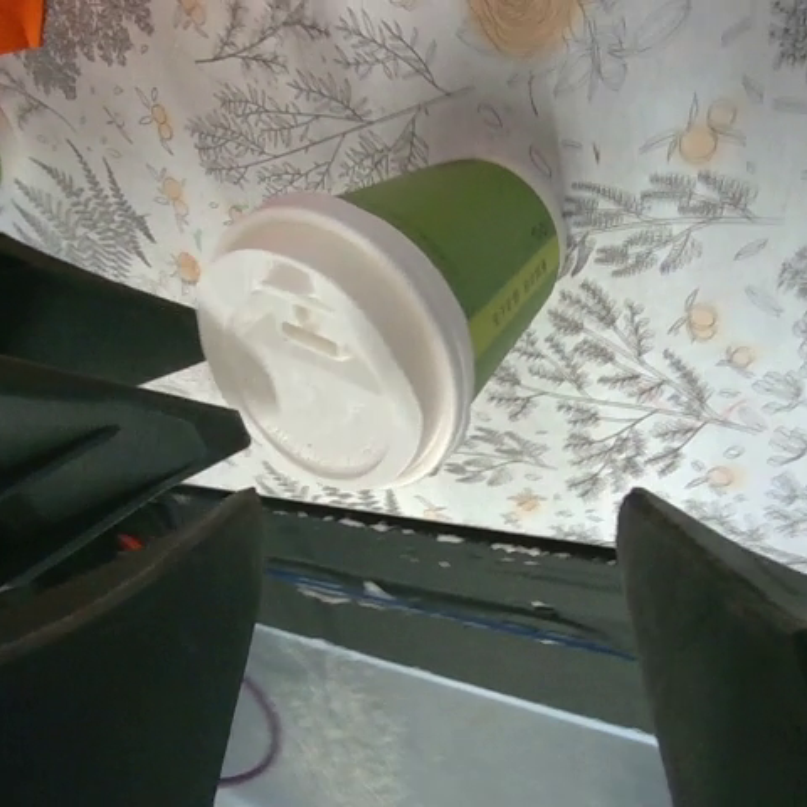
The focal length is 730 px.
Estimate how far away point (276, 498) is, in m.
0.474
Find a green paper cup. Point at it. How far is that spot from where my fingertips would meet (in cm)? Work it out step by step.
Where the fingertips would meet: pixel (440, 501), depth ≈ 14.9 cm
Green paper cup: pixel (375, 286), depth ≈ 18.0 cm
Forward = object depth - fingertip depth = 18.0 - 14.9 = 3.1 cm
Right of the fingertips ≈ -1.6 cm
Down from the fingertips ≈ -4.9 cm
Distance = √(forward² + right² + down²) = √(3.1² + (-1.6)² + (-4.9)²) = 6.0 cm
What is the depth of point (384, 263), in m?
0.181
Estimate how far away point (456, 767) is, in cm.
52.8
